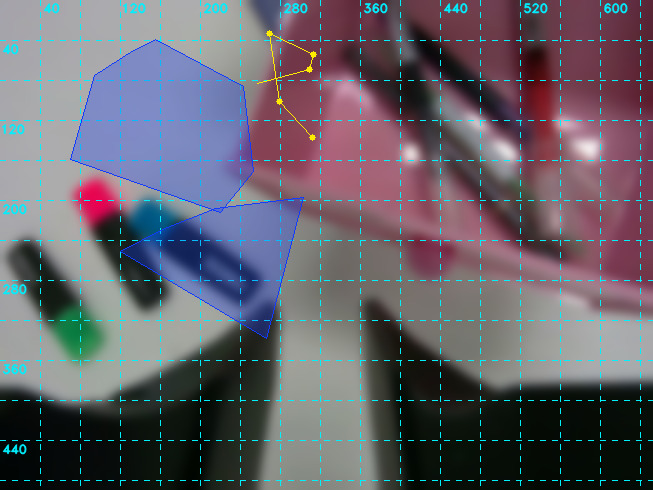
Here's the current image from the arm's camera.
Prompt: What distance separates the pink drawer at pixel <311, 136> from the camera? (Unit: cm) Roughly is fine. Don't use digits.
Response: Twenty-one centimetres.

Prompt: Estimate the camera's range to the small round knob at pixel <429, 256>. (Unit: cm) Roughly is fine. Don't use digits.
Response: Sixteen centimetres.

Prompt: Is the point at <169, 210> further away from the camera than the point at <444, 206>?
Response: Yes.

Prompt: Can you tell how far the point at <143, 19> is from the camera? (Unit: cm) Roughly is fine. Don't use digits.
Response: Thirty-six centimetres.

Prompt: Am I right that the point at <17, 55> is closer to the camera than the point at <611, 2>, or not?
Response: No.

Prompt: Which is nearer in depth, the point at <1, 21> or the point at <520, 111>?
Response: The point at <520, 111>.

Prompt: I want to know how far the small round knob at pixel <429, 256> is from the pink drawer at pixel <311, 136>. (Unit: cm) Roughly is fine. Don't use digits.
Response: Eight centimetres.

